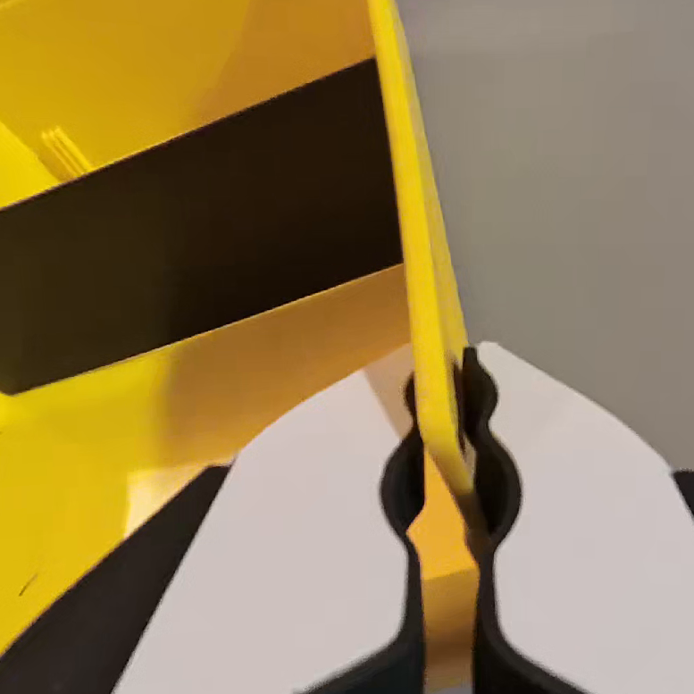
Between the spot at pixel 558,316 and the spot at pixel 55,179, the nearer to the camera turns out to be the spot at pixel 558,316.
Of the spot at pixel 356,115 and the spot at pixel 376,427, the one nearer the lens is the spot at pixel 376,427.
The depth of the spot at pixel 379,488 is 0.094 m.
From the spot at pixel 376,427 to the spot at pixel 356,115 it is 0.133 m.
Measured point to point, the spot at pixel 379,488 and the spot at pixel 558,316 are 0.146 m apart.
